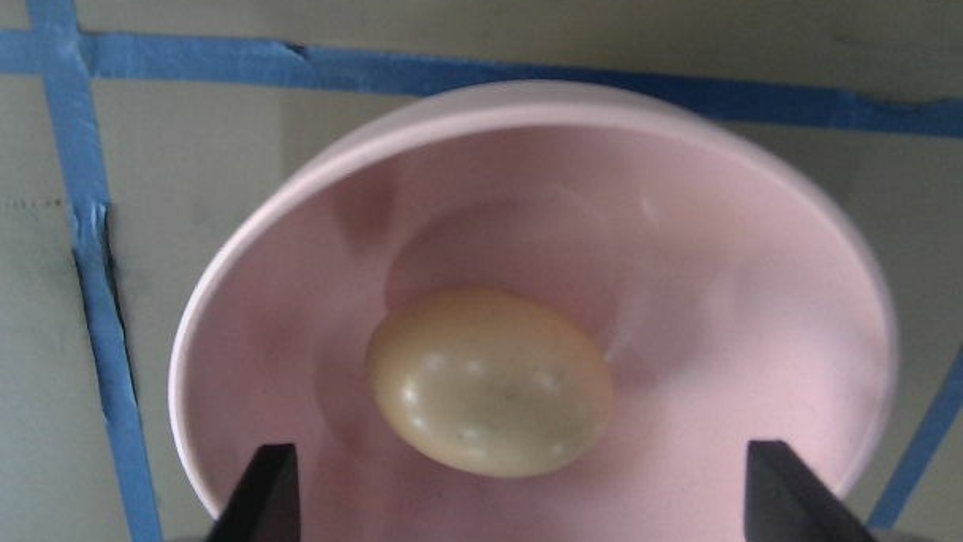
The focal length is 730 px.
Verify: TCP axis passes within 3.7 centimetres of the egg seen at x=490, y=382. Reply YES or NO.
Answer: YES
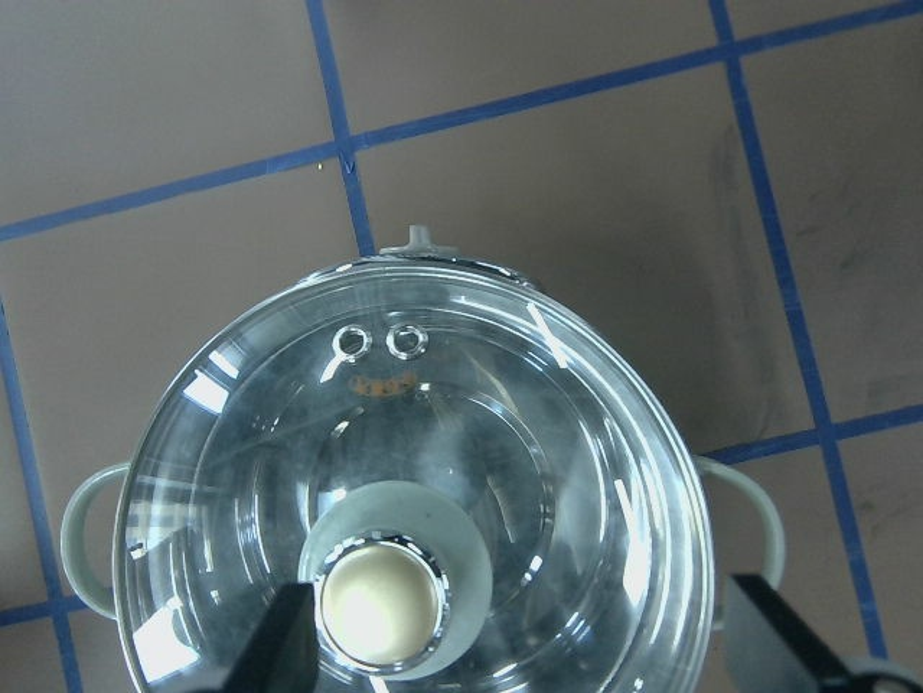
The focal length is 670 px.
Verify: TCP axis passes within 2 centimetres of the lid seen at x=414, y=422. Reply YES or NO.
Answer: NO
